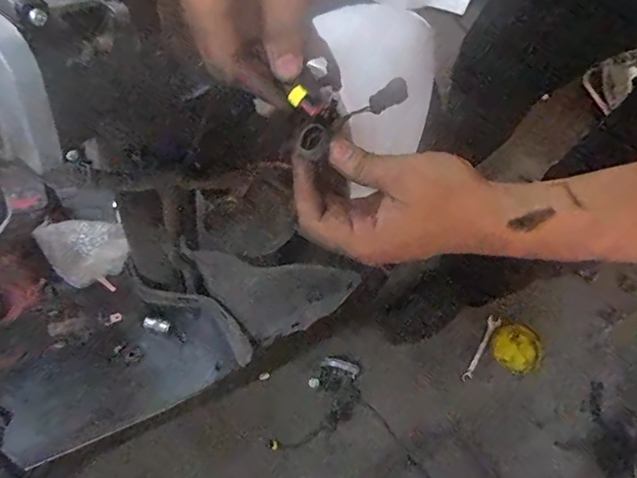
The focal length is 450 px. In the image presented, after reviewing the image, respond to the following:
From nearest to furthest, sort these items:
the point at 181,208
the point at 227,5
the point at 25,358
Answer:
the point at 227,5 → the point at 181,208 → the point at 25,358

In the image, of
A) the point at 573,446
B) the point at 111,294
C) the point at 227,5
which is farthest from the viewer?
the point at 573,446

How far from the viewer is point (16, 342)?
582mm

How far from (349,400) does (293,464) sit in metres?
0.171

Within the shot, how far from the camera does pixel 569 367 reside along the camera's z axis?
3.236 feet

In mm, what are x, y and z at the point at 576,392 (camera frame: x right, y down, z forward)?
(555, 330, 958)

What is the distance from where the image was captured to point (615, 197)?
0.803 feet

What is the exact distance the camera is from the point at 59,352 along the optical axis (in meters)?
0.611

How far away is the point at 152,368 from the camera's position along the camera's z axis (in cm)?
66.3

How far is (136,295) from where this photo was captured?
67.9 cm

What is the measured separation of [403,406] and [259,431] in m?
0.316

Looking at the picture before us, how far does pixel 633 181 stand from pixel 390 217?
0.447ft

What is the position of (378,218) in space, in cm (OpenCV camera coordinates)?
(3.6, -1.2, 26.9)

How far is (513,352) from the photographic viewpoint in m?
0.971

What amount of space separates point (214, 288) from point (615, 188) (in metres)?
0.559

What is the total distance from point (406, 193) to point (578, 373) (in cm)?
93.5

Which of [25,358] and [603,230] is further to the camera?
[25,358]

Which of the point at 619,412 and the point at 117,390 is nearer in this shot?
the point at 117,390

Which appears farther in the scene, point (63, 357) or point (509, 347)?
point (509, 347)

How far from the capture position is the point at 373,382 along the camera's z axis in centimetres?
98.6

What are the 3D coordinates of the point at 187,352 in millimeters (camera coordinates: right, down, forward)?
(-198, 172, 677)

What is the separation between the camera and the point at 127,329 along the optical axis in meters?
0.663

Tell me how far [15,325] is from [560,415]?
1015 mm
